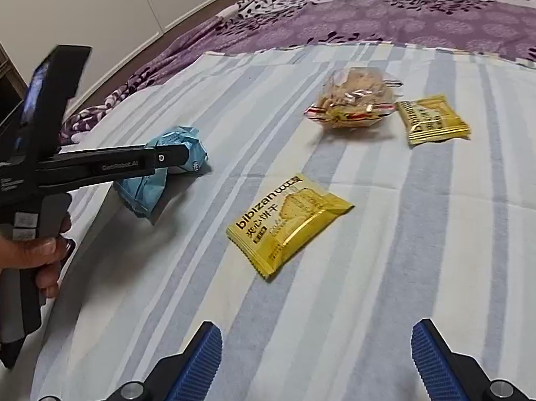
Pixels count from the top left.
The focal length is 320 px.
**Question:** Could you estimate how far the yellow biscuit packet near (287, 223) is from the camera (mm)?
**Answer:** 215

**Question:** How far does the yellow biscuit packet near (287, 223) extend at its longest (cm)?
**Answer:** 7.4

